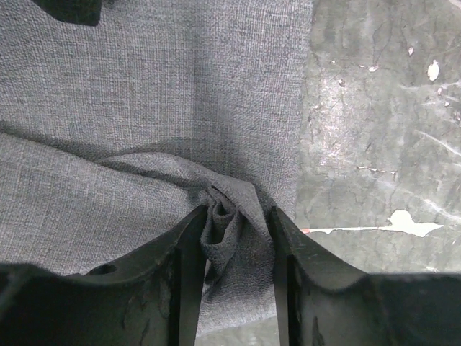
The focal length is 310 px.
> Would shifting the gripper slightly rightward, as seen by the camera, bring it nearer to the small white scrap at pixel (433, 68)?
yes
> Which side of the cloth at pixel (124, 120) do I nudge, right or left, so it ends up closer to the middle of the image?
left
